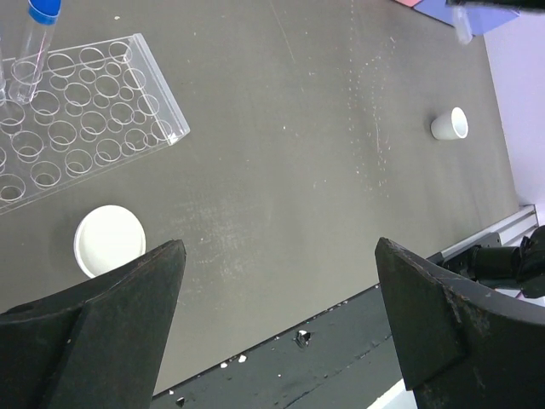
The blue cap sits 16.0cm from the gripper's fingertips.
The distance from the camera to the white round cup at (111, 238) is 22.3cm.
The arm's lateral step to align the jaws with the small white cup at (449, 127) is 24.3cm to the right.
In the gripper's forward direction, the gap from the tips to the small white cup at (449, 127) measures 31.2cm.
